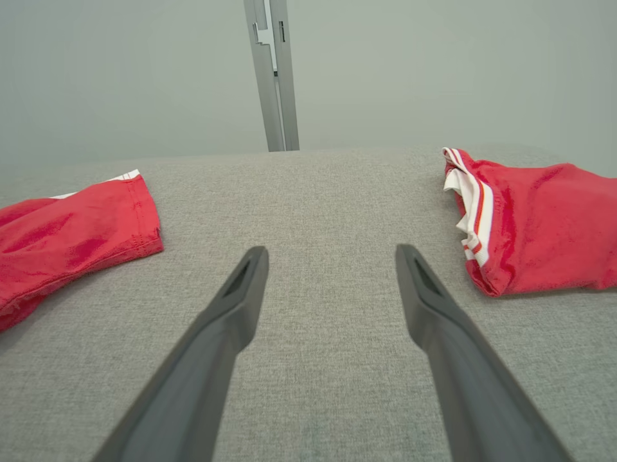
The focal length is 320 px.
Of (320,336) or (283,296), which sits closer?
(320,336)

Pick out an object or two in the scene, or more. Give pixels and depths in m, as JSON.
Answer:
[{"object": "folded garment", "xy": [565, 224], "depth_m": 0.221}]

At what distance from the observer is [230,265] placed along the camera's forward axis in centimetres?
24.5

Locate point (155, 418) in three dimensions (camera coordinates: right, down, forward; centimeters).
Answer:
(-2.8, 3.4, 5.7)

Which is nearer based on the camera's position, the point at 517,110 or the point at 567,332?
the point at 567,332

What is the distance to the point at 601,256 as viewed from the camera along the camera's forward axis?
0.204 metres

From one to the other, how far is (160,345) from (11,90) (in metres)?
0.841

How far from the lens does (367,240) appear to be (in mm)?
261

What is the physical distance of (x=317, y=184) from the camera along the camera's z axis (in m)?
0.342

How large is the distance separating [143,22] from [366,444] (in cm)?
76.2

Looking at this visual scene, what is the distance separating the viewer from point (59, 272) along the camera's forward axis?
0.226 meters

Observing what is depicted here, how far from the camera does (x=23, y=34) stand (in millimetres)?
619

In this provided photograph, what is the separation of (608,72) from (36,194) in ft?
3.307

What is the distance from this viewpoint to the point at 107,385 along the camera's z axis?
7.10 inches

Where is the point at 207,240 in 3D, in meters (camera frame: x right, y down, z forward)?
(-0.086, 0.008, 0.271)

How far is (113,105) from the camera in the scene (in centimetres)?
70.0

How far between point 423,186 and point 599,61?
2.019 feet

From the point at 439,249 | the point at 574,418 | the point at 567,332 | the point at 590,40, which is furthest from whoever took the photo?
the point at 590,40
